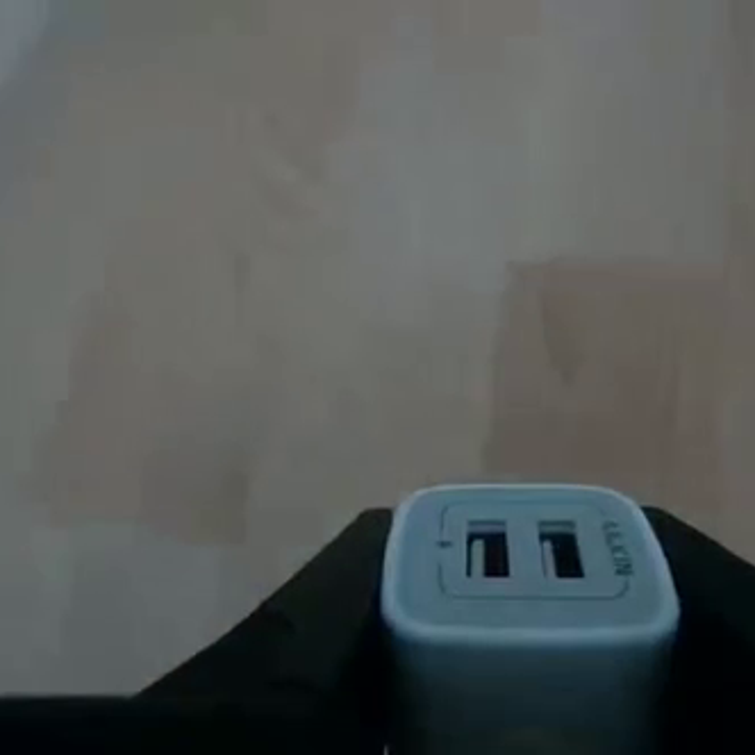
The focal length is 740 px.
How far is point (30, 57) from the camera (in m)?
0.175
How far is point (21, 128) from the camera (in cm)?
16.7
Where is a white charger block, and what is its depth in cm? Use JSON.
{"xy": [528, 626], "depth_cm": 7.1}
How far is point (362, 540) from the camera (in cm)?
9.1
